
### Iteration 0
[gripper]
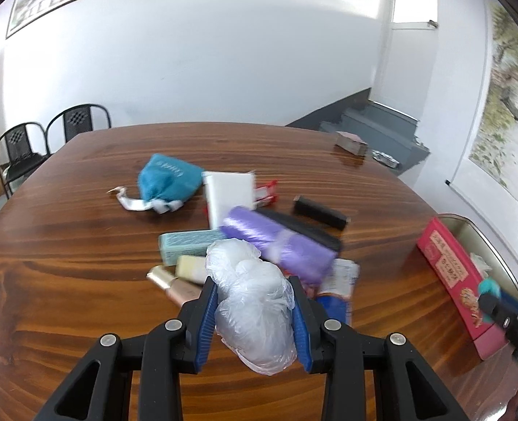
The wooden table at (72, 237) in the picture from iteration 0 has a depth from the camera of 21.1 cm.

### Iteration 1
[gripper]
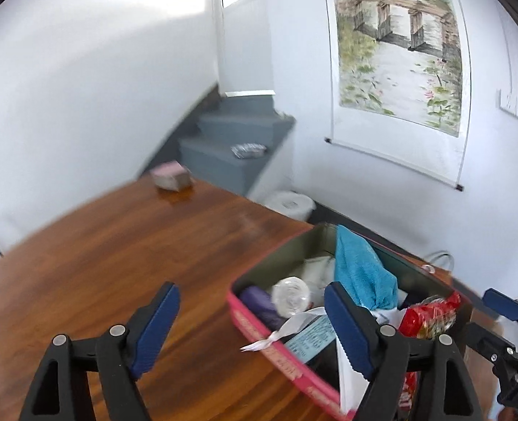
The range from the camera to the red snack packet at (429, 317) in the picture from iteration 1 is 13.5 cm.
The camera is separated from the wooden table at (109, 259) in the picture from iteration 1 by 33.1 cm.
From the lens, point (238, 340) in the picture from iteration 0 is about 8.5 cm away.
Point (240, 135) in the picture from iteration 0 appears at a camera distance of 59.1 cm.
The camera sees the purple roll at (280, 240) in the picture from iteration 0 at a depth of 18.5 cm.
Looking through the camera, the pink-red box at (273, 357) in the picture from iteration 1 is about 18.2 cm away.
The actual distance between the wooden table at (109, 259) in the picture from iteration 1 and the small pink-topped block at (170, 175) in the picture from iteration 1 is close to 27.2 cm.
